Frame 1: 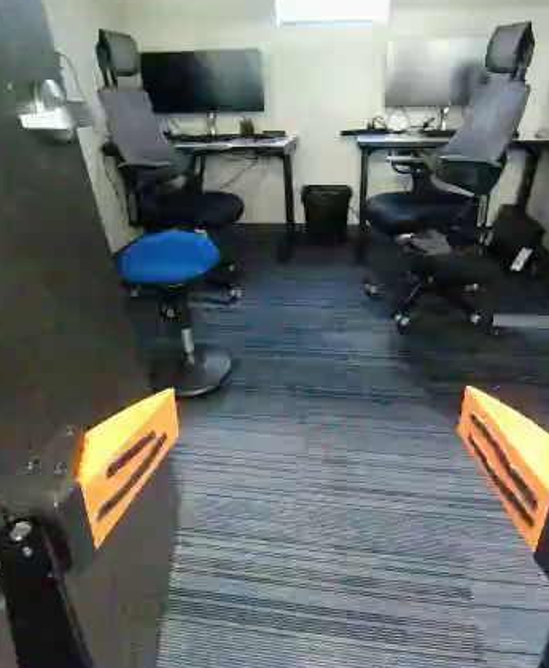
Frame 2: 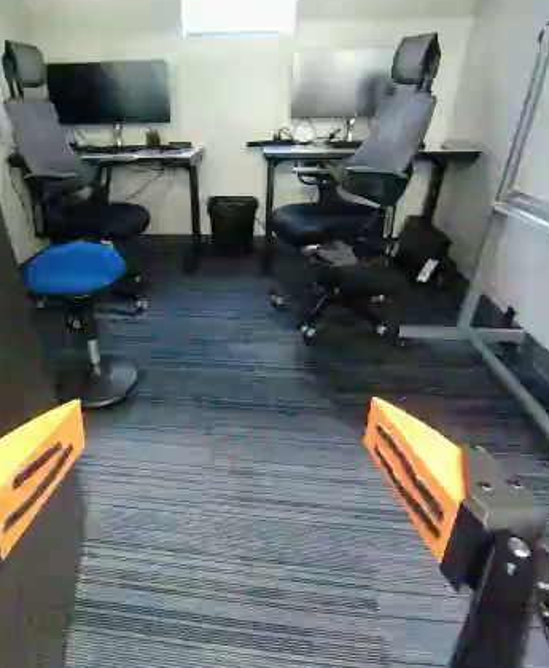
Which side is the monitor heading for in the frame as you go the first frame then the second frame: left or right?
Left
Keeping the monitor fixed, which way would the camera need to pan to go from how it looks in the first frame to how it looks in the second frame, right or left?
Right
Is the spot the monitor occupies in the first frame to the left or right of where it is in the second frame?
Right
